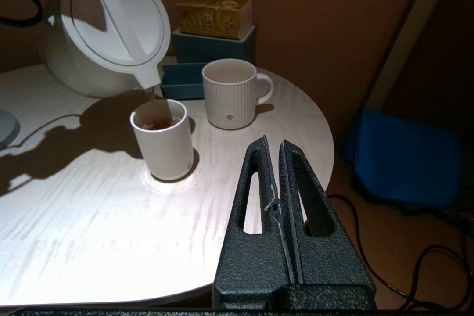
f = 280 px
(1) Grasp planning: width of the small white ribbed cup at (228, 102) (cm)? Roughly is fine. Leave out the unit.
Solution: 12
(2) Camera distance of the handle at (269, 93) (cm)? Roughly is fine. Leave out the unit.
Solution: 50
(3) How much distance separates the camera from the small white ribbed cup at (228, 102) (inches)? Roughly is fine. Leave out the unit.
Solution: 18
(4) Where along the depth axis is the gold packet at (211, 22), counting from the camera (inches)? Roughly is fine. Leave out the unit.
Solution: 22
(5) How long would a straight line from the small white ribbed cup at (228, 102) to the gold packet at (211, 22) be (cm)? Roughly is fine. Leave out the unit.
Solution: 21
